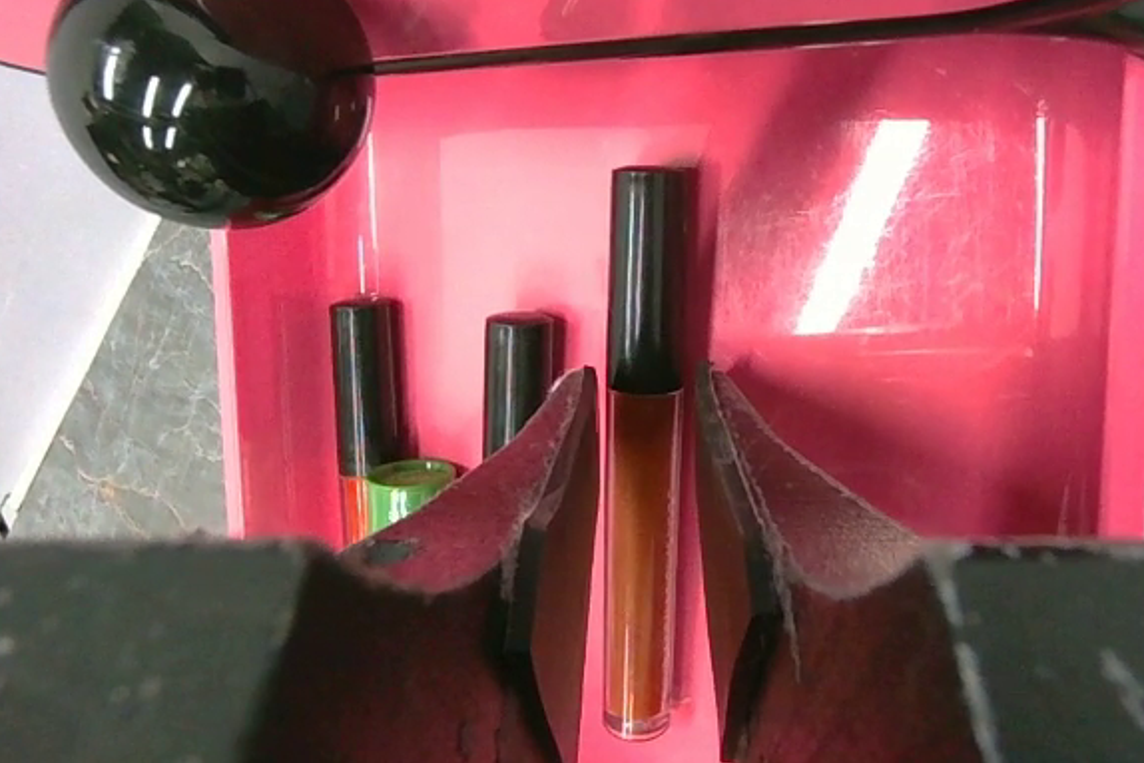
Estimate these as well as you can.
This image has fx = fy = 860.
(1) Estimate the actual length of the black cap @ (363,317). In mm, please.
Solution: close to 38 mm
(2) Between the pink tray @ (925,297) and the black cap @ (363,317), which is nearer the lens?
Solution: That would be the pink tray.
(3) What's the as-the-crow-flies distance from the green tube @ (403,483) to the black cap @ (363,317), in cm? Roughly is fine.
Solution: roughly 4 cm
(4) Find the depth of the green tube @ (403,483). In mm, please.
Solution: Close to 179 mm.
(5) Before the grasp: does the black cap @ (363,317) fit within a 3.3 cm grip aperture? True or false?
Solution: true
